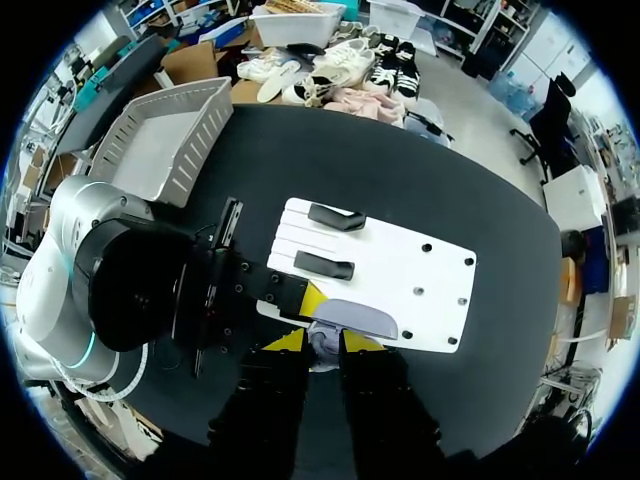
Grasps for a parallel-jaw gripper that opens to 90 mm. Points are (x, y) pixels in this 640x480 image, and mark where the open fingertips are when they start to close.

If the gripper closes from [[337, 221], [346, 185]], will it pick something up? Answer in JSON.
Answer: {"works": false, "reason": "finger_hits_object"}

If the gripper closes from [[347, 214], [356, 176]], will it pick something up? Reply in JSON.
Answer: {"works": false, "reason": "finger_hits_object"}

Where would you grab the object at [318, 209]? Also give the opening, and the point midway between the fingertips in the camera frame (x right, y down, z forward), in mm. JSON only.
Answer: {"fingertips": [[331, 237], [338, 206]], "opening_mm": 43, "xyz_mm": [14, -37, 265]}

